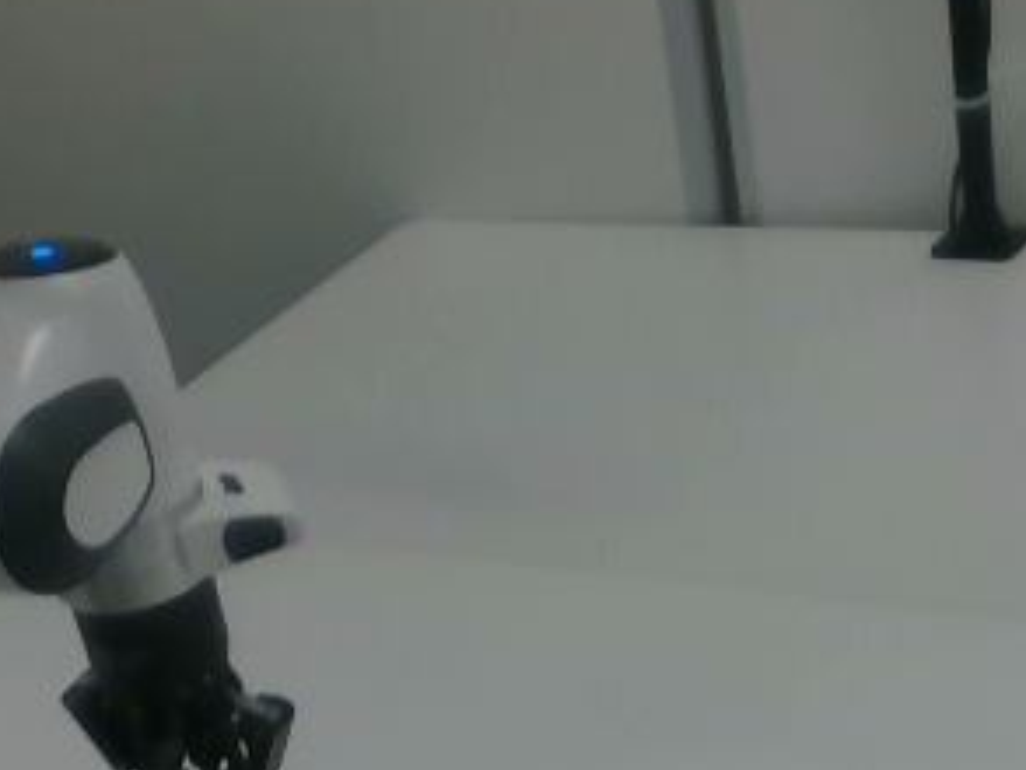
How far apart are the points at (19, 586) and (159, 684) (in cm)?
15.8
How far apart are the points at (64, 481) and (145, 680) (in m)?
0.181
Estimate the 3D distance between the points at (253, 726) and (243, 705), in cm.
1.4
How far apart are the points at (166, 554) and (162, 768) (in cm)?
16.4
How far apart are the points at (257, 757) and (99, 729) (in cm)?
10.2
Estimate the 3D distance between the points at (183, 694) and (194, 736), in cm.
2.4
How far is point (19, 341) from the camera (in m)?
0.953
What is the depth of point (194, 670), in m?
1.098
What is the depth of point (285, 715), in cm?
112.4
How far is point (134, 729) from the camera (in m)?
1.146
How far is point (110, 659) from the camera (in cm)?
108.7
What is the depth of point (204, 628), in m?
1.096
